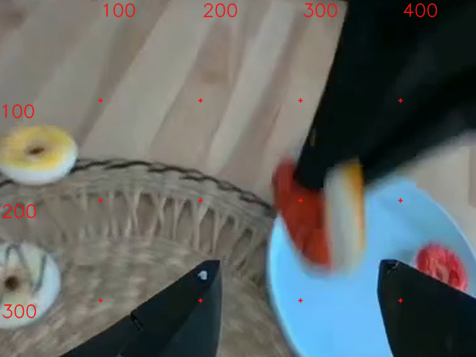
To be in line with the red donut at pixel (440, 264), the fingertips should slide 12.6 cm to the right.
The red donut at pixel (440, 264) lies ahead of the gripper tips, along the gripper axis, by 20.2 cm.
